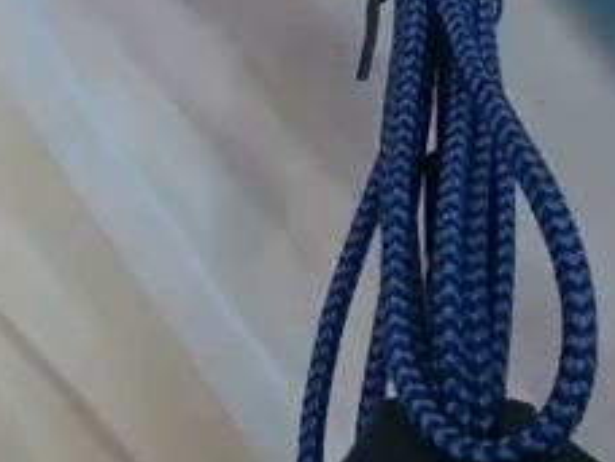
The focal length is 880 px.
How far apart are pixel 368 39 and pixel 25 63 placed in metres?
0.081

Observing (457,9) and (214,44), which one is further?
(214,44)

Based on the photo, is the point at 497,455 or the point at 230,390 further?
the point at 230,390

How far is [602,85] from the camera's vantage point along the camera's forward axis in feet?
0.779

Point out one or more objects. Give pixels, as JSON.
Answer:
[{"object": "bundled blue-purple cable", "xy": [438, 203]}]

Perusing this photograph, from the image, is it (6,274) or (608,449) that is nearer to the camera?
(6,274)

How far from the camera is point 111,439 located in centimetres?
18.0

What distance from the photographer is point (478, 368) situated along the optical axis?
3.85 inches

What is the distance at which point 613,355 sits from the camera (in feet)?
0.707

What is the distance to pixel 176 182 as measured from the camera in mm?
200

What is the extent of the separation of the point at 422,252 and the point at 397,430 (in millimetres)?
22

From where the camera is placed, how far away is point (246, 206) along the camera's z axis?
20.3cm

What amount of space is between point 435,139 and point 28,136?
11.3cm

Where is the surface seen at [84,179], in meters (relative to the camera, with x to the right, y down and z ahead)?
(-0.048, -0.011, 0.195)

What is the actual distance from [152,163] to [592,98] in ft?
0.390

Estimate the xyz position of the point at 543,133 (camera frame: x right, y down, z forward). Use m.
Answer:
(0.062, -0.025, 0.229)

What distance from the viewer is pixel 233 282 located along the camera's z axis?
197 millimetres

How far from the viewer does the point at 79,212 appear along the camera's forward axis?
0.631 feet
